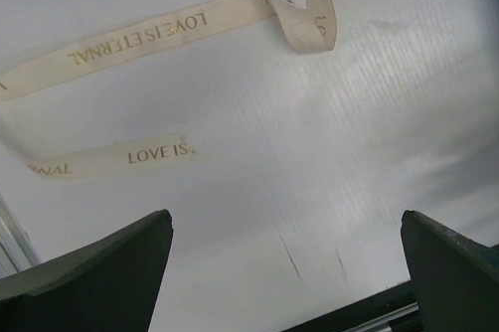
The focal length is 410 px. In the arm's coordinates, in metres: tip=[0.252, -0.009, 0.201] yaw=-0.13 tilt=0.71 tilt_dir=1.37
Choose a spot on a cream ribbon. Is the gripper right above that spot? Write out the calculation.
Cream ribbon: pixel (310, 29)
Spot straight below the gripper: (273, 163)
Error right in the picture ~ 0.030 m
Error up in the picture ~ 0.109 m
Picture right, in the arm's axes = (cos(yaw), sin(yaw)) = (cos(-0.13), sin(-0.13)) = (0.992, -0.130)
Picture up, in the arm's axes = (-sin(yaw), cos(yaw)) = (0.130, 0.992)
Move = error right * picture right + error up * picture up = 0.030 * (0.992, -0.130) + 0.109 * (0.130, 0.992) = (0.044, 0.104) m
New position = tip + move = (0.252, -0.009) + (0.044, 0.104) = (0.296, 0.095) m
Distance to move = sqrt(0.044**2 + 0.104**2) = 0.113 m
Lined up (within 0.02 m)? 0.113 >= 0.02, so no
